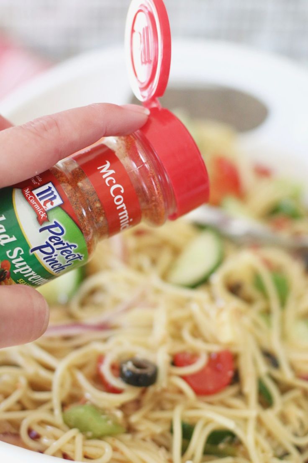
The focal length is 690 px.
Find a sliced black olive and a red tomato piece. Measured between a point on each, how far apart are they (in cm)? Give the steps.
Sliced black olive: at (138, 372), depth ≈ 29.8 cm
Red tomato piece: at (209, 372), depth ≈ 31.7 cm
Gap in the image plane ≈ 3.2 cm
Depth gap = 31.7 − 29.8 = 1.9 cm
Total distance = √(gap in the image plane² + depth gap²) = √(3.2² + 1.9²) = 3.7 cm
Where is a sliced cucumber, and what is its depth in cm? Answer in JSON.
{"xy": [197, 260], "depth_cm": 38.2}
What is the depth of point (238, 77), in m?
0.432
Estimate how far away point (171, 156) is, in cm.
25.4
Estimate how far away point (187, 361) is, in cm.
31.8
